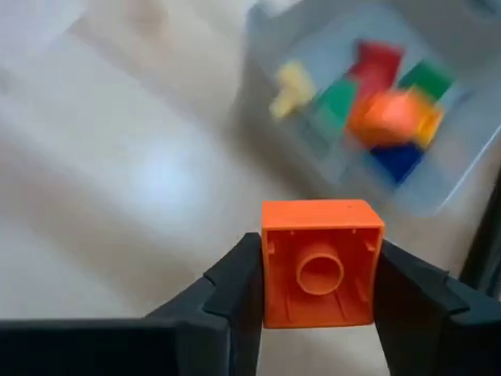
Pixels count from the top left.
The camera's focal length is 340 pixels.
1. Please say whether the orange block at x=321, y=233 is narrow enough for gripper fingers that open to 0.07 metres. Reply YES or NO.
YES
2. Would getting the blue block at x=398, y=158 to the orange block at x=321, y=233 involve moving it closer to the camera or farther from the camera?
closer
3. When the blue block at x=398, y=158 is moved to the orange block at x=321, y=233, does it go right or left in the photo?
left
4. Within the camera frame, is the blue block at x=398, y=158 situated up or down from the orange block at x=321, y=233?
up
